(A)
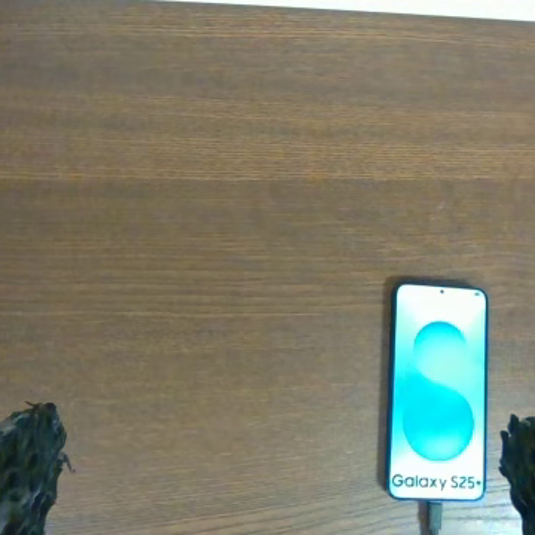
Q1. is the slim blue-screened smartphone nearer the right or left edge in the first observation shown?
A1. Right

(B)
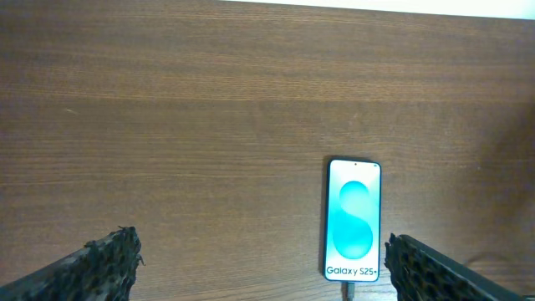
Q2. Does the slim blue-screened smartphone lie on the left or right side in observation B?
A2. Right

